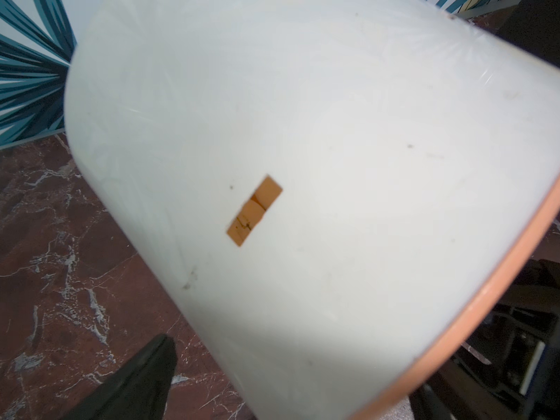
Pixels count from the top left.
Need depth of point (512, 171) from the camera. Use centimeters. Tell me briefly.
Roughly 6.7cm from the viewpoint.
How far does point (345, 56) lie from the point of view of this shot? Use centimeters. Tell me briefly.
9.7cm from the camera.
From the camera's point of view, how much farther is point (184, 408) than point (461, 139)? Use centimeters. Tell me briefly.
19.0cm behind.
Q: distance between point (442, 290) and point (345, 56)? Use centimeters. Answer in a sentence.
That's roughly 8.9cm.
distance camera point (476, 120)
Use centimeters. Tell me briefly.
7.6cm, roughly.
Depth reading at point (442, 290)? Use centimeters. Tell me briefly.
Somewhere near 6.1cm.
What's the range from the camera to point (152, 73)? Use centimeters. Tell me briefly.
Somewhere near 11.8cm.
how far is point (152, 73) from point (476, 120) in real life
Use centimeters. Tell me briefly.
~14.0cm
